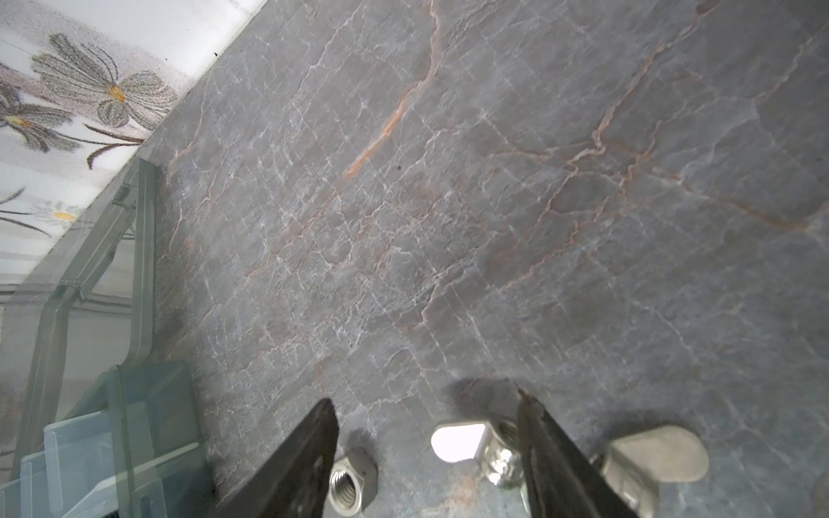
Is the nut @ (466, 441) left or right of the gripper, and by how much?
right: 18 mm
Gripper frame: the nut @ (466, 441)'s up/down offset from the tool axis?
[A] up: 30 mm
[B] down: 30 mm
[B]
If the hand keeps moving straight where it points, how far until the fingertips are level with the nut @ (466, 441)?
11 mm
